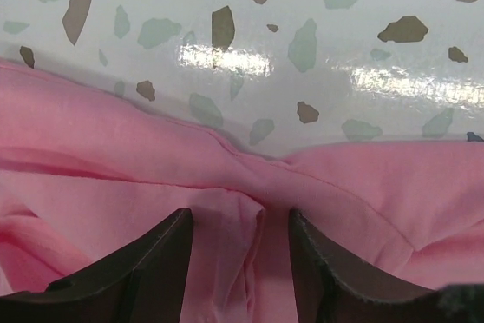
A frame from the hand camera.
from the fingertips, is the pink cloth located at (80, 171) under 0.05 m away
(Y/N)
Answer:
N
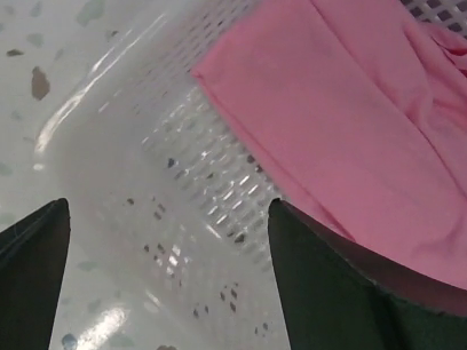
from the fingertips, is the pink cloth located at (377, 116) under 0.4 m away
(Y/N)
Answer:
Y
